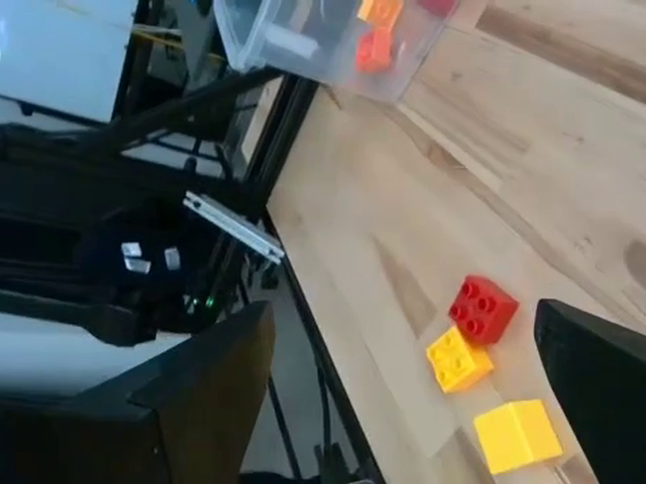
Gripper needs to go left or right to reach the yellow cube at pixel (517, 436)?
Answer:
Right
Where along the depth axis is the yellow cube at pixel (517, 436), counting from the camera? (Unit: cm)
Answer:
22.7 cm
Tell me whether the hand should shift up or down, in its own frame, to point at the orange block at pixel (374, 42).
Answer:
Up
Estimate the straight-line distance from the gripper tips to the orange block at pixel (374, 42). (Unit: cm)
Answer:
31.0 cm
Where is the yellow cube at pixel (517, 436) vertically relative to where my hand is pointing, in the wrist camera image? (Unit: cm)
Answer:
Down 11.9 cm
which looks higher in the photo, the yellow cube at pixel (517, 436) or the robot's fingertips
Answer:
The robot's fingertips
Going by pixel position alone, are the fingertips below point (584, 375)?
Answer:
No
